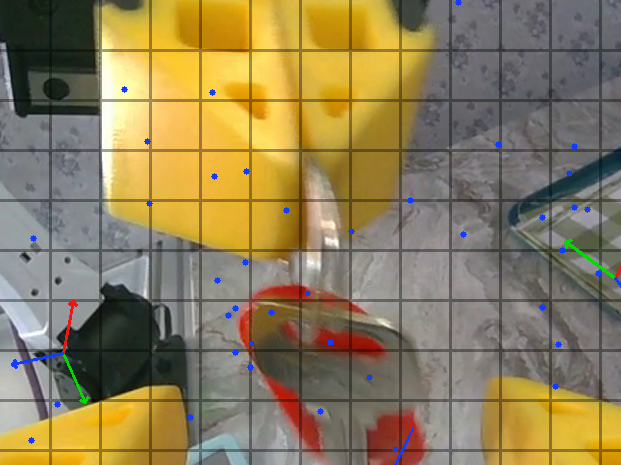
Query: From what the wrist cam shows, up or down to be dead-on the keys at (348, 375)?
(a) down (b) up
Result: b
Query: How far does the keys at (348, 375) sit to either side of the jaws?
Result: right: 2 millimeters
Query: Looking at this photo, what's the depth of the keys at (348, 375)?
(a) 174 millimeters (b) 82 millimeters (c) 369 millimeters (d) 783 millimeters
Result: b
